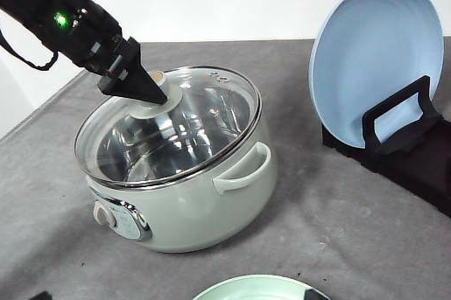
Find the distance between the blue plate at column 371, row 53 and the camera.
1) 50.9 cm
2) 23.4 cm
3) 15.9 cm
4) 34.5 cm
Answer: 1
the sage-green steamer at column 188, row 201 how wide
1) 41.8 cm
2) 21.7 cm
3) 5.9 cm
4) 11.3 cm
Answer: 2
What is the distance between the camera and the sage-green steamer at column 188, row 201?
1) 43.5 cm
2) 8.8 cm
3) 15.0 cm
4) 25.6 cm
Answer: 1
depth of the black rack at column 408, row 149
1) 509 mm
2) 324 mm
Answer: 1
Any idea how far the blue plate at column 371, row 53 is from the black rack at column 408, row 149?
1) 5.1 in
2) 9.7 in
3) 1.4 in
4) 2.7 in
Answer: 1
